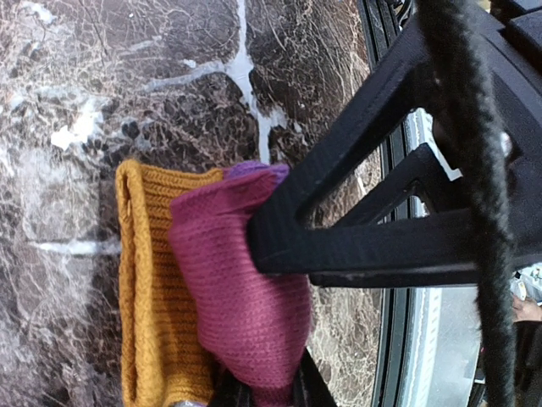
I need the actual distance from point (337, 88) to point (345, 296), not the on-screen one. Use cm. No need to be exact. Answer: About 12 centimeters
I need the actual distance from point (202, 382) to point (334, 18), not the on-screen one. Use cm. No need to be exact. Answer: About 22 centimeters
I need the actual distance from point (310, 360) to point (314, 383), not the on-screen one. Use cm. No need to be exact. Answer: About 1 centimeter
